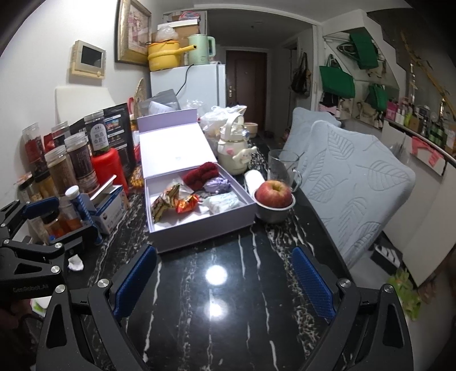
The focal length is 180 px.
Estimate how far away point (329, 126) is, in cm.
51.1
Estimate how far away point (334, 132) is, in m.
0.498
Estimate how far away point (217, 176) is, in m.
0.470
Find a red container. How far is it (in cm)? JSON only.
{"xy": [107, 165], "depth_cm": 38.0}
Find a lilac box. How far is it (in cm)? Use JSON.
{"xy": [174, 146], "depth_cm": 52.9}
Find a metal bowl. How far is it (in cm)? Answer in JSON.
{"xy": [271, 215], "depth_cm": 35.6}
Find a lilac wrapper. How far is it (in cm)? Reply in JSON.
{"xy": [219, 184], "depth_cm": 44.4}
